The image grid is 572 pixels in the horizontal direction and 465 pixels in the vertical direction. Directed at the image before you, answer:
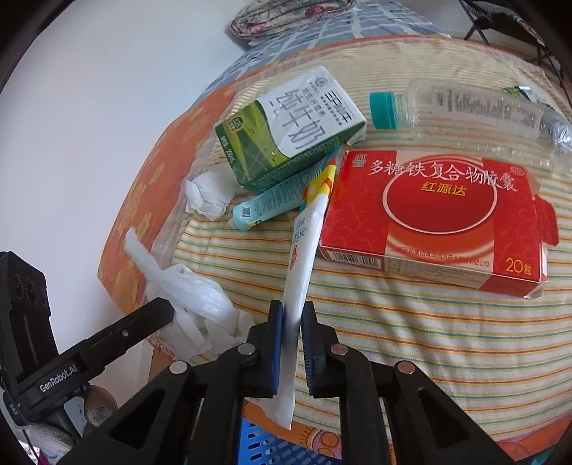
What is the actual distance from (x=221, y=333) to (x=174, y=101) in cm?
100.6

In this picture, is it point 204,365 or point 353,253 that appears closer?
point 204,365

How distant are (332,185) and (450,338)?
0.387 ft

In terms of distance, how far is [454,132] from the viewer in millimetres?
126

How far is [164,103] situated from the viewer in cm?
66.7

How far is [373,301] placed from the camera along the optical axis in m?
0.120

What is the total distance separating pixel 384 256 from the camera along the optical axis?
10.3 cm

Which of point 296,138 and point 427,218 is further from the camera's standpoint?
point 296,138

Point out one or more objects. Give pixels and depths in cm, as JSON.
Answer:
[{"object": "teal tube", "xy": [272, 207], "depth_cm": 17.1}, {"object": "striped towel", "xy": [411, 322], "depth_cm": 10.5}, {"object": "green-and-white milk carton", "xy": [290, 122], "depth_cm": 14.2}, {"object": "red medicine box", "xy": [429, 215], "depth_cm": 9.7}, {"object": "flattened white toothpaste tube", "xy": [302, 250], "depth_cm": 11.7}, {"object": "teal cap", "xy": [383, 110], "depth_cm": 12.8}]

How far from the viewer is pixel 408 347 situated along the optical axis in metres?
0.102

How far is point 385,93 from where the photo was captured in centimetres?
12.3

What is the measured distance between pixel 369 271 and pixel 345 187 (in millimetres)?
53

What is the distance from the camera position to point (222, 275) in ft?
0.605

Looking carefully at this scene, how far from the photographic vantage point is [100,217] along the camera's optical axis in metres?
0.542

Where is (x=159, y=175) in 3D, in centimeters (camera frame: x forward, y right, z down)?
(43.2, -30.0, -17.1)

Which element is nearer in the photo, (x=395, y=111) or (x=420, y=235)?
(x=420, y=235)

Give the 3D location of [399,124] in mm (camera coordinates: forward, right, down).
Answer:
(136, 87, -97)

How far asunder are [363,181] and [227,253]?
127 mm
